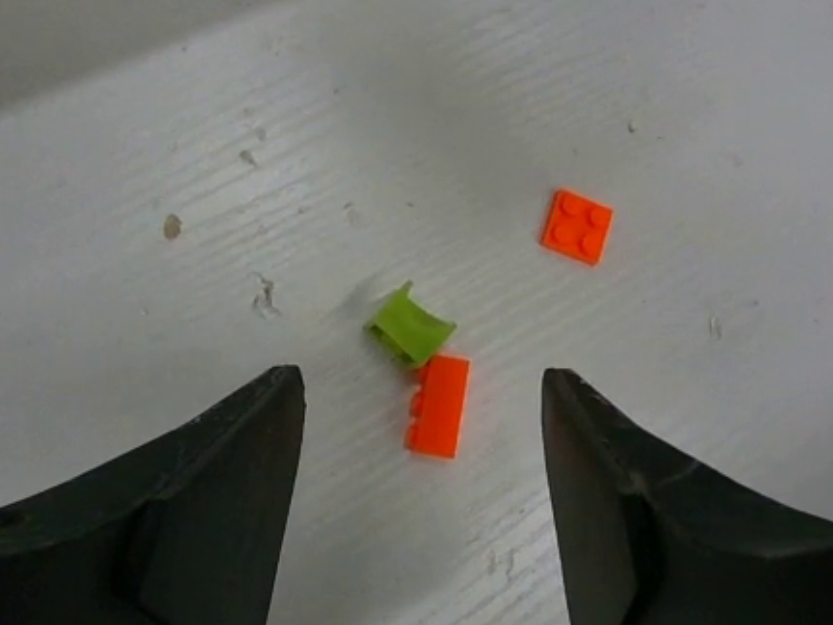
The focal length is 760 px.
Looking at a see-through print of this image from behind, is the green lego near (411, 334) to the right or left of the small orange lego near (579, 222)?
(A) right (B) left
Answer:
A
Scanning sideways across the image, starting from which edge, right or left, would the small orange lego near (579, 222) turn up later?
(A) left (B) right
Answer:
A
If you pan a magnifier upward starting at the photo's bottom edge, which of the green lego near (411, 334) or the small orange lego near (579, 222) does it pass over first?
(A) the green lego (B) the small orange lego
Answer:
A
